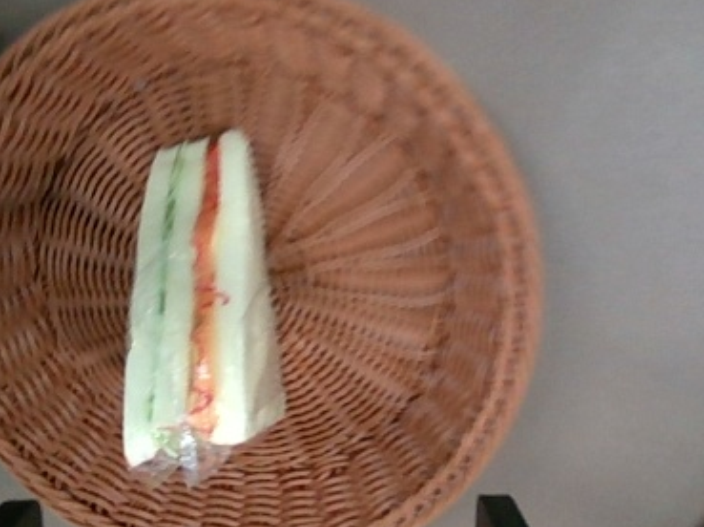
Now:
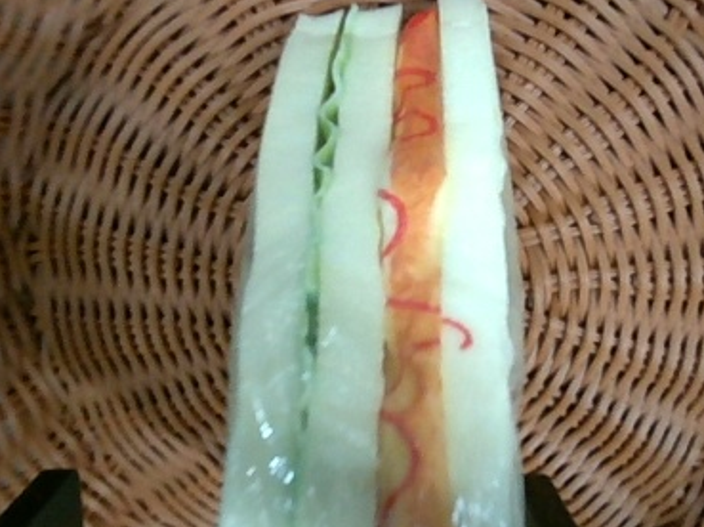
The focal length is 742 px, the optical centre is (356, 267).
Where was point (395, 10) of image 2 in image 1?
[204, 142]
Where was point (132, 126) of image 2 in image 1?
[87, 211]
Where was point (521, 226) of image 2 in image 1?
[290, 241]
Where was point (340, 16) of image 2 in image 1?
[177, 149]
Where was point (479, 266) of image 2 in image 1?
[231, 269]
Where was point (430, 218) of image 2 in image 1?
[210, 249]
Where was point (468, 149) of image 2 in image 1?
[230, 215]
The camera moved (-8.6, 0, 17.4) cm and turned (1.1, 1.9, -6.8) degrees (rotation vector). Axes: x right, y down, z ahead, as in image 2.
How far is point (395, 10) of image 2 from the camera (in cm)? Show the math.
In image 1: (204, 142)
Lens distortion: small
Without the rotation = (204, 142) rotated by (-1.1, -1.9, 6.8) degrees = (194, 137)
Disparity in x = 194 - 395 = -201 px
Pixels from centre = 194 - 356 = -162 px
Depth = (focal length · move right - pixels from centre · move ahead) / disparity = (742 · (-8.6) - (-162) · 17.4) / (-201) = (-6381.2 - (-2818.8)) / (-201) = -3562.4 / (-201) = 17.7 cm
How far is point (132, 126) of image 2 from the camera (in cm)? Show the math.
In image 1: (87, 211)
Lens distortion: small
Without the rotation = (87, 211) rotated by (-1.1, -1.9, 6.8) degrees = (67, 191)
Disparity in x = 67 - 132 = -65 px
Pixels from centre = 67 - 356 = -289 px
Depth = (focal length · move right - pixels from centre · move ahead) / disparity = (742 · (-8.6) - (-289) · 17.4) / (-65) = (-6381.2 - (-5028.6)) / (-65) = -1352.6 / (-65) = 20.8 cm
